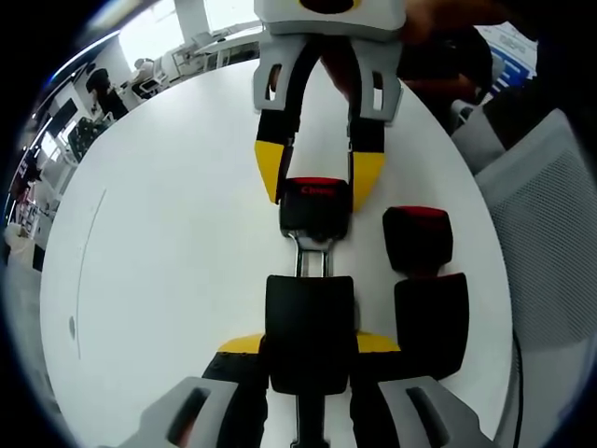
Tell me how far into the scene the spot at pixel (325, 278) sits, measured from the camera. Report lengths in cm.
10.6
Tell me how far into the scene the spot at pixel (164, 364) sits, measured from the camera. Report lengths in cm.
10.9
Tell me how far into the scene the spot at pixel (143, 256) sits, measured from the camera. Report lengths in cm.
14.7
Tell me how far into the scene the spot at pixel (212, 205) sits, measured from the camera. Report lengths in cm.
16.4
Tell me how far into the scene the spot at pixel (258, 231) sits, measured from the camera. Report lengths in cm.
15.3
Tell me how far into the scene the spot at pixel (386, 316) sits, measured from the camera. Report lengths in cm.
12.4
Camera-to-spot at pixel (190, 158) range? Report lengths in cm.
19.4
